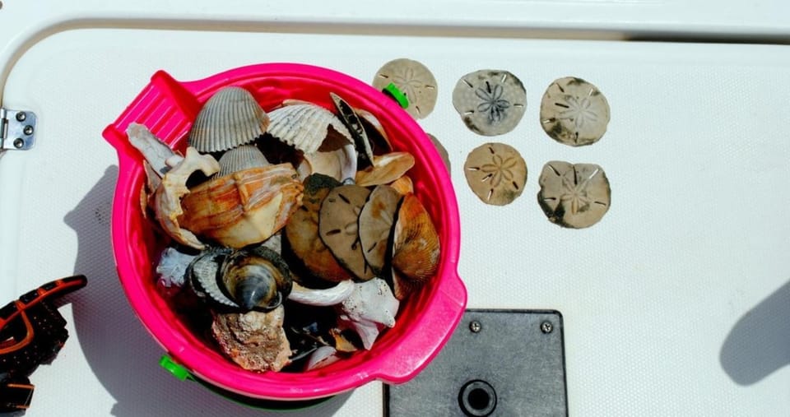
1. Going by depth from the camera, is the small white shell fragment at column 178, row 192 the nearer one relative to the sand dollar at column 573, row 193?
yep
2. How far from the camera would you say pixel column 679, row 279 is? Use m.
~1.030 m
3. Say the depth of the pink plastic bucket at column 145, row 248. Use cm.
~92.0 cm
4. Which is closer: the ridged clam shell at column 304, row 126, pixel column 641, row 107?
the ridged clam shell at column 304, row 126
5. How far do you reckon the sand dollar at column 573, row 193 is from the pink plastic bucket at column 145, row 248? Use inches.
~15.1 in
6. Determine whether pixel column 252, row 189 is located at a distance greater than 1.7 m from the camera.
nope
